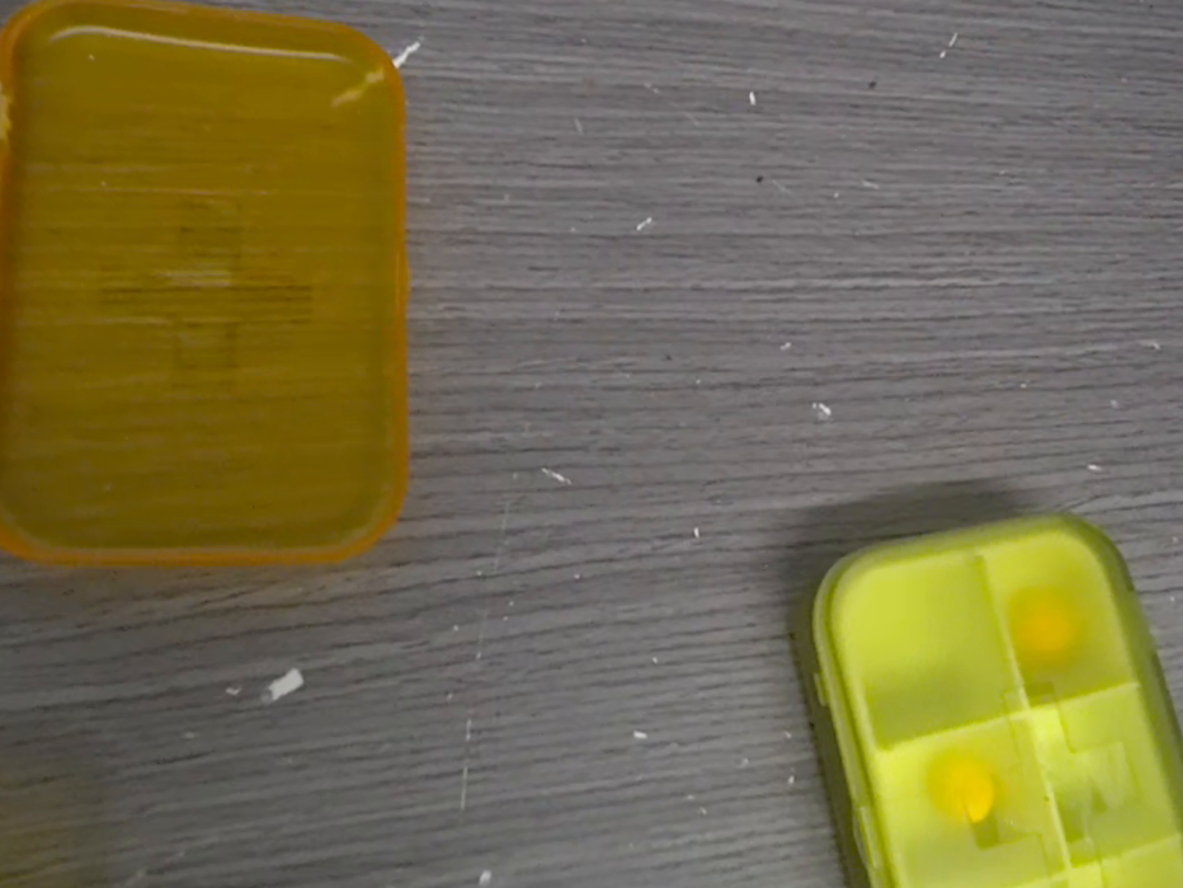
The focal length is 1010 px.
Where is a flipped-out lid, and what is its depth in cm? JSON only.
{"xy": [180, 422], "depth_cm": 17.9}
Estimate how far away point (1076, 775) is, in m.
0.196
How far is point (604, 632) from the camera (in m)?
0.194
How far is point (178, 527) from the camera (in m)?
0.175
